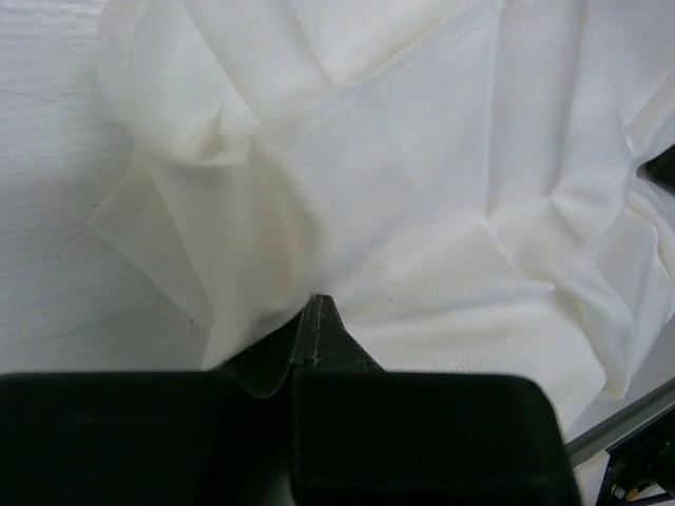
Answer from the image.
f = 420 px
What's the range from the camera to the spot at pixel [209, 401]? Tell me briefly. Its depth is about 3.7 centimetres.
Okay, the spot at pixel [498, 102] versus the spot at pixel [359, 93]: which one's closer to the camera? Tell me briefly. It looks like the spot at pixel [359, 93] is nearer.
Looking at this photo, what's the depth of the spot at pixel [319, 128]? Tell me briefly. The camera is 14.7 centimetres from the spot at pixel [319, 128].
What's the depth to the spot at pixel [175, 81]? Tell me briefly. Approximately 12.2 centimetres.
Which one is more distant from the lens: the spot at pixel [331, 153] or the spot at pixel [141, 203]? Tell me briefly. I'd go with the spot at pixel [331, 153].
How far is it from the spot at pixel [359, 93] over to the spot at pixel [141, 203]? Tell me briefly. They're about 8.4 centimetres apart.
